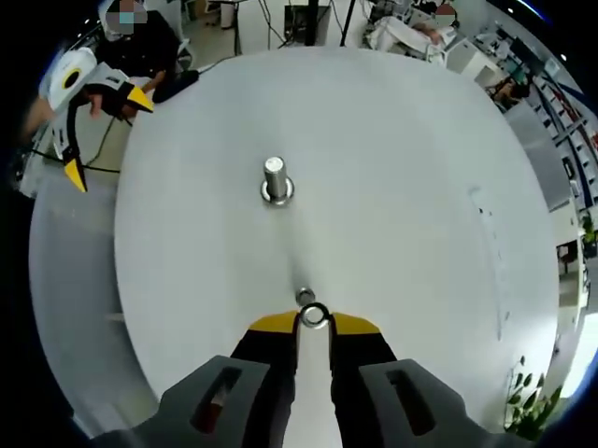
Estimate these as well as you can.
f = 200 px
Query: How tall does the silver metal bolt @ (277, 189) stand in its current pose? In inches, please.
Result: approx. 2.6 inches
